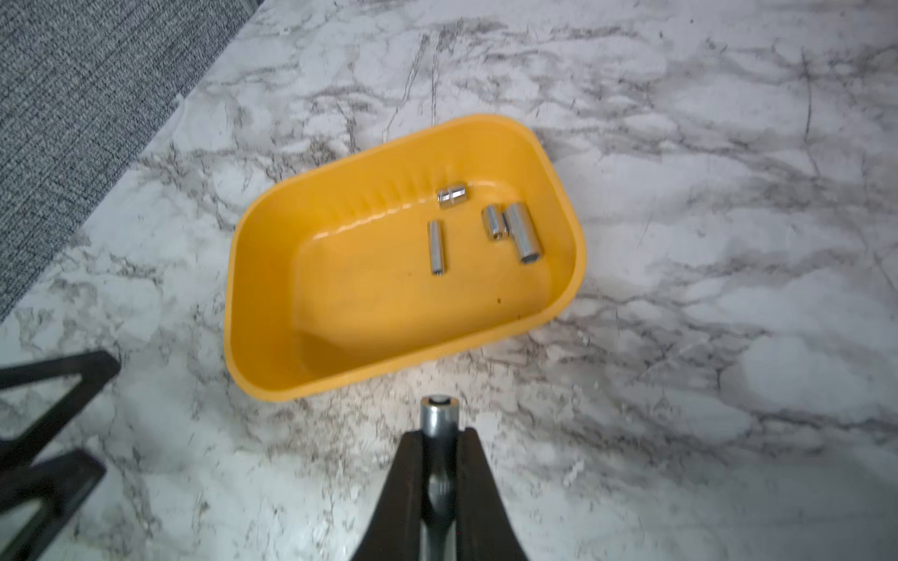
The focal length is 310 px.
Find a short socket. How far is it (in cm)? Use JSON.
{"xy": [494, 220], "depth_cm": 25.9}
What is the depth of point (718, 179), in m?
0.25
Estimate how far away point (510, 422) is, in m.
0.22
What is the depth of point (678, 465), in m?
0.19
